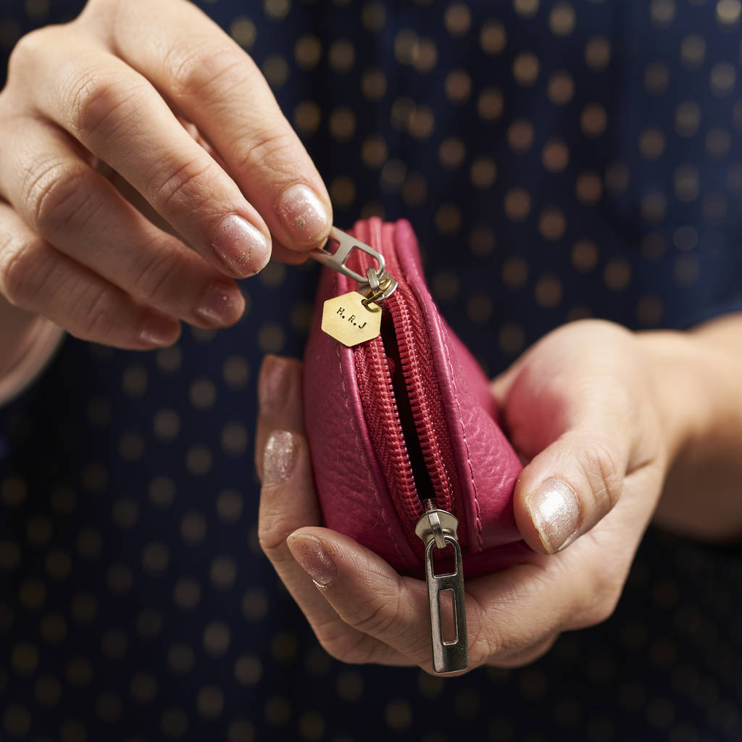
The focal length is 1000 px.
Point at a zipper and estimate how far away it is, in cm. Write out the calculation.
Location: (410, 434)
Endpoints: (366, 222), (462, 668)
Apparent size = √((462 - 366)² + (668 - 222)²) = 456 px
Physical size ≈ 8.9 cm
Depth = focal length · physical size / apparent size = 1000 · 8.9 / 456 = 19.5 cm
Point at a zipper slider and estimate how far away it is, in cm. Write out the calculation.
Location: (440, 538)
Endpoints: (431, 500), (453, 671)
Apparent size = √((453 - 431)² + (671 - 500)²) = 172 px
Physical size ≈ 3.3 cm
Depth = focal length · physical size / apparent size = 1000 · 3.3 / 172 = 19.2 cm
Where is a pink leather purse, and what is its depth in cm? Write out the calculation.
Location: (408, 430)
Endpoints: (356, 225), (449, 671)
Apparent size = √((449 - 356)² + (671 - 225)²) = 456 px
Physical size ≈ 9.0 cm
Depth = focal length · physical size / apparent size = 1000 · 9.0 / 456 = 19.7 cm
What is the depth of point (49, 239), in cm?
21.0
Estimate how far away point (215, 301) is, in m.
0.220
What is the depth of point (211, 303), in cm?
22.1
